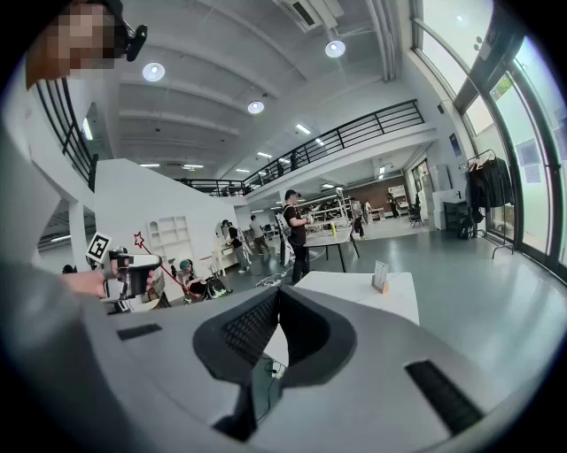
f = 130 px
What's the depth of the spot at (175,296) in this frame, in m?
2.3 metres, roughly.
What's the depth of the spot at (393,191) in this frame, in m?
4.8 metres, roughly.
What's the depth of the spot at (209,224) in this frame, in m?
3.8 metres, roughly.
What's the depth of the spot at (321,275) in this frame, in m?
0.9 metres, roughly.
